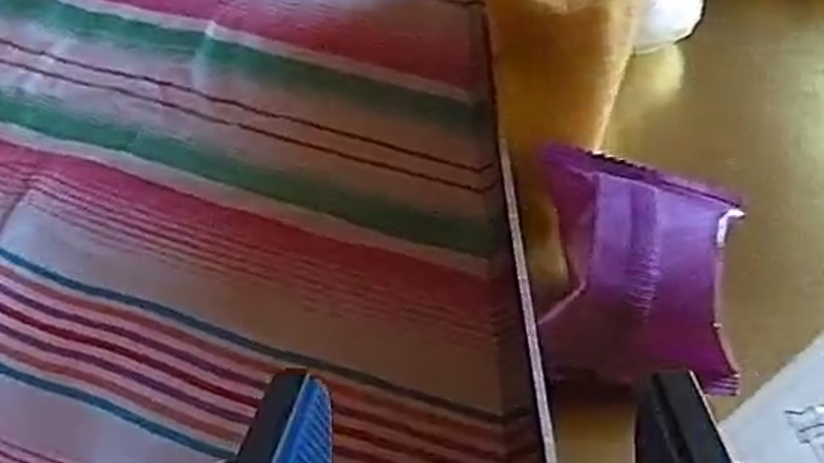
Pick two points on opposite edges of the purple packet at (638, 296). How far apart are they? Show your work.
True size ≈ 5.3 cm
Edges: (636, 382), (642, 164)
Apparent size = √((642 − 636)² + (382 − 164)²) = 218 px
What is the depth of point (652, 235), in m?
0.211
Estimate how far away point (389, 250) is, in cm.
24.5
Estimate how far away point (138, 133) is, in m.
0.262
